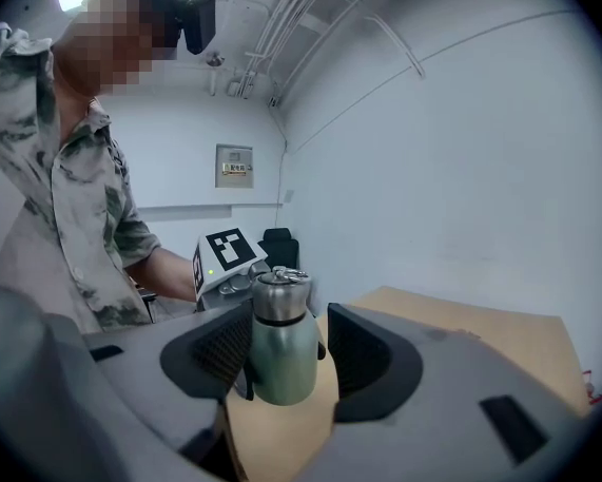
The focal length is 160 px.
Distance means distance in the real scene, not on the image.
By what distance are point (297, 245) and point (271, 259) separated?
39.7 cm

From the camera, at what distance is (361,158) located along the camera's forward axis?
1139mm

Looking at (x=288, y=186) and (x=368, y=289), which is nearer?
(x=368, y=289)

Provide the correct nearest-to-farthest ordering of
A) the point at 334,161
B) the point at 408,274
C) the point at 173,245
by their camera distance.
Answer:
the point at 408,274
the point at 334,161
the point at 173,245

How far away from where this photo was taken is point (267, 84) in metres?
1.608

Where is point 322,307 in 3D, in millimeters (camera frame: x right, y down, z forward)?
(246, 762, 1765)

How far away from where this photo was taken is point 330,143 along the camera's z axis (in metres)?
1.386

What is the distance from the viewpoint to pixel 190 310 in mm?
1757

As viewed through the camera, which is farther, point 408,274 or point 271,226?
point 271,226

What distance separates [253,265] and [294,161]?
2074mm

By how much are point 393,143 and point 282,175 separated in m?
1.559

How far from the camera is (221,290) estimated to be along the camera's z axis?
0.169 m

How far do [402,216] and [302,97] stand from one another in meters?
1.934

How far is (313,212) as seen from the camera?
1750 mm

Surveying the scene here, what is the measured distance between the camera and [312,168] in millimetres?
1668

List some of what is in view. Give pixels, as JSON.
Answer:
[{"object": "cup", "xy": [282, 349]}]

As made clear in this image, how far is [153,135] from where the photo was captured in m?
1.252

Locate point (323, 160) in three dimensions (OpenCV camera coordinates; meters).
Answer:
(0.235, -0.817, 1.512)
